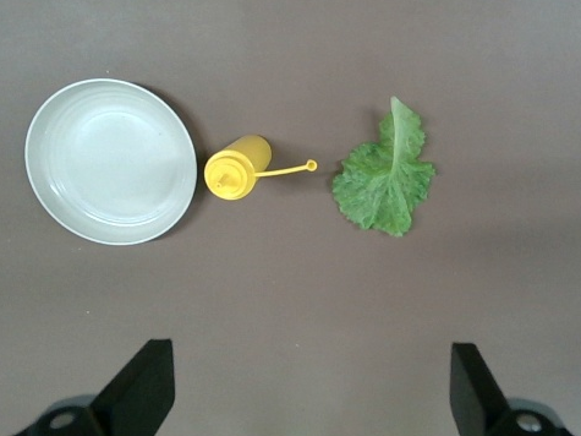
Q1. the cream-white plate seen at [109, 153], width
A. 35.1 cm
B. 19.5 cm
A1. B.

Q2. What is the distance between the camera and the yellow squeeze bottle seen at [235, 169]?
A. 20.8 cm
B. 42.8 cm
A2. B.

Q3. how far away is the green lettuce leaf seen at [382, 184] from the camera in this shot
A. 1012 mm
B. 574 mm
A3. B.

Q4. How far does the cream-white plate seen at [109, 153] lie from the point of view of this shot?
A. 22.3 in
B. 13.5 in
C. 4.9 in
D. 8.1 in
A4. A.

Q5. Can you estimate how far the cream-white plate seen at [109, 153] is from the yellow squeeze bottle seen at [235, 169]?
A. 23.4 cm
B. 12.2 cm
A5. A.

